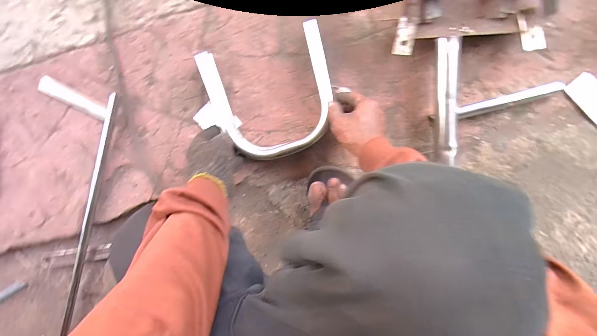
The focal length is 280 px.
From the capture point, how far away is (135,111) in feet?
1.815

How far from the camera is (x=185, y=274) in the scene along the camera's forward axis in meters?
0.272

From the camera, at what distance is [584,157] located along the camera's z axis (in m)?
0.492

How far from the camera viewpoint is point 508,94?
494mm

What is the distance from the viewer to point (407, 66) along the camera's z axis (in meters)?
0.505

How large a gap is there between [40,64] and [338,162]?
61.4cm

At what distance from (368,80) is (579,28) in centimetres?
35.1

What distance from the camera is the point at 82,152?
0.574 meters

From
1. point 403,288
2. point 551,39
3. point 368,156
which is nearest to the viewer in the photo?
point 403,288

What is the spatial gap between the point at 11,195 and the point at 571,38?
1.100 meters

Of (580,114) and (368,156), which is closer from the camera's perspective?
(368,156)

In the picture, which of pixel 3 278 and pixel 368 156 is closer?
pixel 368 156

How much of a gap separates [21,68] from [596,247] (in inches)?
44.37

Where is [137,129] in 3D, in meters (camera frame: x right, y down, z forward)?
(-0.316, -0.075, 0.560)

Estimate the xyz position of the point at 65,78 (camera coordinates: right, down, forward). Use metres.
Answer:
(-0.457, -0.175, 0.558)

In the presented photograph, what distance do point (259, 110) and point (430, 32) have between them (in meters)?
0.323

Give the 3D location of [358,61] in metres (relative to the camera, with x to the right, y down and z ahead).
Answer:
(0.106, -0.189, 0.507)

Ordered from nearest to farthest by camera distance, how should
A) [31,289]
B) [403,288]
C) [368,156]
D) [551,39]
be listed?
1. [403,288]
2. [368,156]
3. [551,39]
4. [31,289]

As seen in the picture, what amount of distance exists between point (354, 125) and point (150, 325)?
323mm

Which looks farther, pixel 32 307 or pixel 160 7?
pixel 32 307

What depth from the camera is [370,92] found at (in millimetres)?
523

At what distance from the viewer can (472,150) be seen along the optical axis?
51.4 cm

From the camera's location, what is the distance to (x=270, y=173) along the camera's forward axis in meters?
0.555
